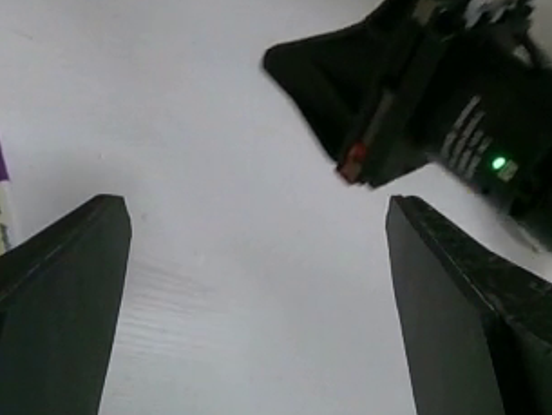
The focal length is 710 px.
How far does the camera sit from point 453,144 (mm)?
279 millimetres

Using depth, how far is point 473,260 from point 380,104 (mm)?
188 millimetres

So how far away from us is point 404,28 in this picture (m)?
0.266 metres

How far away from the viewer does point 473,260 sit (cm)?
10.5 centimetres

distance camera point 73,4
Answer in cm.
42.8 centimetres

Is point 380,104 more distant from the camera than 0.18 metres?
Yes

